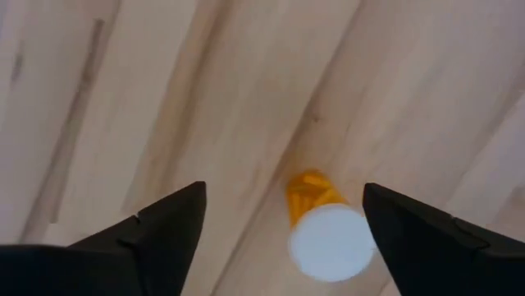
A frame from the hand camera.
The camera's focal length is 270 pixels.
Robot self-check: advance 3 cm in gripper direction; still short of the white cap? no
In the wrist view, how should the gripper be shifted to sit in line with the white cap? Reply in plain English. Shift it 2.4 cm right and 3.6 cm down.
